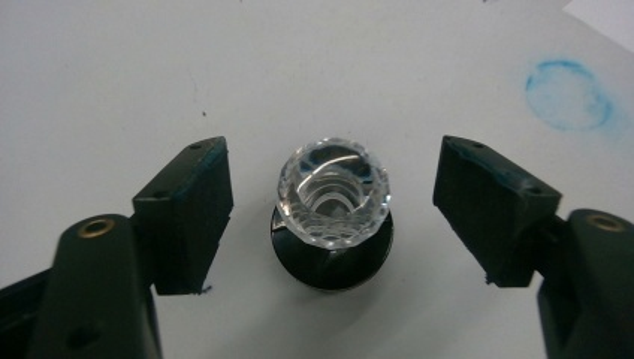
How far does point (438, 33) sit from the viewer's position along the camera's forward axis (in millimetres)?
207

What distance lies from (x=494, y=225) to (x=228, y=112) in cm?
15.5

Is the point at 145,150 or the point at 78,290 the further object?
the point at 145,150

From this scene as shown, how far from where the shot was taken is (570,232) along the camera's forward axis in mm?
69

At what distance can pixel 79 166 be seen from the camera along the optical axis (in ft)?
0.598

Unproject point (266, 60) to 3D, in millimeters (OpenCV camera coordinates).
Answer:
(-32, -76, 205)

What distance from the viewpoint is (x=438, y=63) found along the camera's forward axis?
198 millimetres

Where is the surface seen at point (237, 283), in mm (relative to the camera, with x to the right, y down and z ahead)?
(-38, 49, 154)

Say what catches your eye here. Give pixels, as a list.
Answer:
- clear faceted knob (334, 196)

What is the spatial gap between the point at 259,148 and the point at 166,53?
0.322 feet

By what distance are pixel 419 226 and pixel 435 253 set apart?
1.5 cm

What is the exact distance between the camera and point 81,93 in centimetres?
20.2

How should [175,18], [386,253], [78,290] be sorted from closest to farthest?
[78,290] → [386,253] → [175,18]

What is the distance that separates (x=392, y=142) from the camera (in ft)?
0.587

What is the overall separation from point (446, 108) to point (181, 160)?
0.496 ft

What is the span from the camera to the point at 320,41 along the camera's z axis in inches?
8.22

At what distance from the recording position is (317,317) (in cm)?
14.7

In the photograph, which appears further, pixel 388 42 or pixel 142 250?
pixel 388 42
